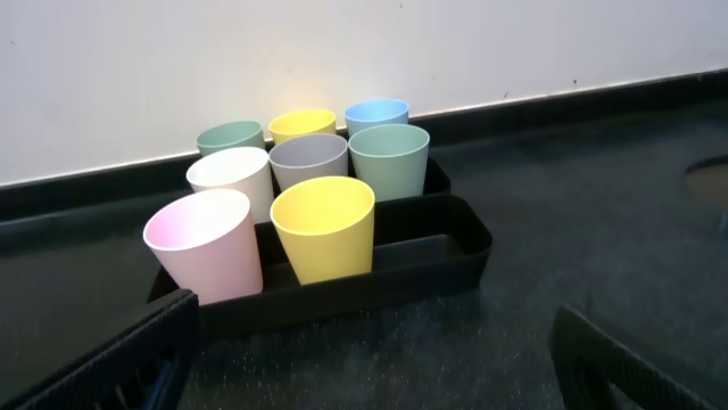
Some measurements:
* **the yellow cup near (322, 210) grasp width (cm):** 6.8
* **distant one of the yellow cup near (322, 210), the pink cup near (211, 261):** yellow cup
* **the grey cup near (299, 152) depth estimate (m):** 0.404
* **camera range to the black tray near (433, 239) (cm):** 36.3
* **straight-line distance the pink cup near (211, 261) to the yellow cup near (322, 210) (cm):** 10.4
